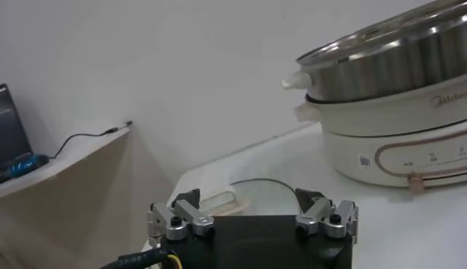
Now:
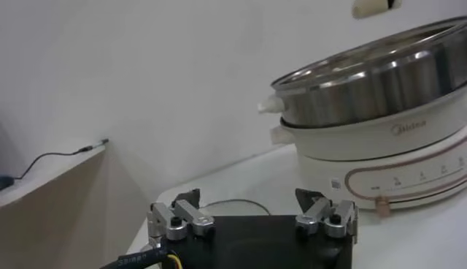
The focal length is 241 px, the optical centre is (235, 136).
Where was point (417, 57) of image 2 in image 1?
[463, 20]
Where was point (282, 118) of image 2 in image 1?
[308, 95]
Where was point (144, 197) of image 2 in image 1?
[166, 177]
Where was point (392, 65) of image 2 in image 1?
[432, 31]
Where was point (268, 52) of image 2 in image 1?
[291, 28]
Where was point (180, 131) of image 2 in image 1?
[201, 113]
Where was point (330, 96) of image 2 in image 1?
[361, 68]
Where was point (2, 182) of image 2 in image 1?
[39, 160]
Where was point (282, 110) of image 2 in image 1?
[308, 86]
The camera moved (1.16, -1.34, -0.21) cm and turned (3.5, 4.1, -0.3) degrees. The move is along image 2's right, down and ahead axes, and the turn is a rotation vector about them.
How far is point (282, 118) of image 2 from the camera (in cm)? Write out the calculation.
Match in image 1: (308, 95)
Lens distortion: small
With the camera's turn undone = (308, 95) rotated by (-3.5, -4.1, 0.3) degrees = (289, 111)
Disparity in x = 289 - 282 = 7 px, too small to triangulate
Depth ≈ 44.9 cm
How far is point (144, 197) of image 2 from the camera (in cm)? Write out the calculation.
Match in image 1: (166, 177)
Lens distortion: small
With the camera's turn undone = (166, 177) rotated by (-3.5, -4.1, 0.3) degrees = (146, 193)
Disparity in y = 193 - 197 = -4 px, too small to triangulate
Depth ≈ 80.1 cm
